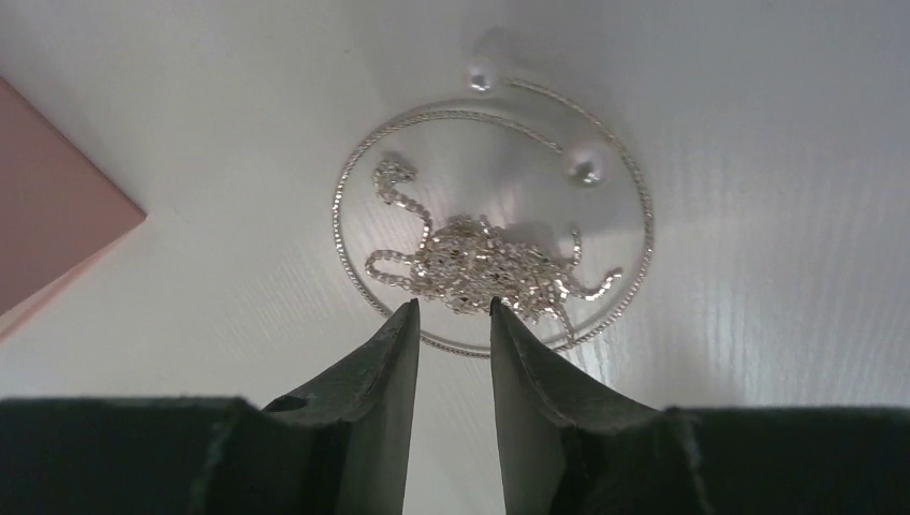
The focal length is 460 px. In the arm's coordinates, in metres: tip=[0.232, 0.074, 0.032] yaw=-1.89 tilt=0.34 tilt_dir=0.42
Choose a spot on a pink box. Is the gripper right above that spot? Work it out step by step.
Pink box: pixel (68, 214)
Spot straight below the gripper: (469, 265)
Error right in the picture ≈ -0.145 m
Error up in the picture ≈ 0.014 m
Picture right, in the arm's axes = (cos(yaw), sin(yaw)) = (cos(-1.89), sin(-1.89)) = (-0.314, -0.949)
Picture up, in the arm's axes = (-sin(yaw), cos(yaw)) = (0.949, -0.314)
Move = error right × picture right + error up × picture up = -0.145 × (-0.314, -0.949) + 0.014 × (0.949, -0.314) = (0.059, 0.133) m
New position = tip + move = (0.232, 0.074) + (0.059, 0.133) = (0.291, 0.207) m
Length of the move = √(0.059² + 0.133²) = 0.145 m
Lined up (within 0.02 m)? 0.145 ≥ 0.02, so no
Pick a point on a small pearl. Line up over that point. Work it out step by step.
Small pearl: pixel (482, 74)
Spot straight below the gripper: (469, 265)
Error right in the picture ≈ 0.002 m
Error up in the picture ≈ 0.066 m
Picture right, in the arm's axes = (cos(yaw), sin(yaw)) = (cos(-1.89), sin(-1.89)) = (-0.314, -0.949)
Picture up, in the arm's axes = (-sin(yaw), cos(yaw)) = (0.949, -0.314)
Move = error right × picture right + error up × picture up = 0.002 × (-0.314, -0.949) + 0.066 × (0.949, -0.314) = (0.062, -0.023) m
New position = tip + move = (0.232, 0.074) + (0.062, -0.023) = (0.294, 0.051) m
Length of the move = √(0.062² + (-0.023)²) = 0.066 m
Lined up to begin with (within 0.02 m)? 0.066 ≥ 0.02, so no
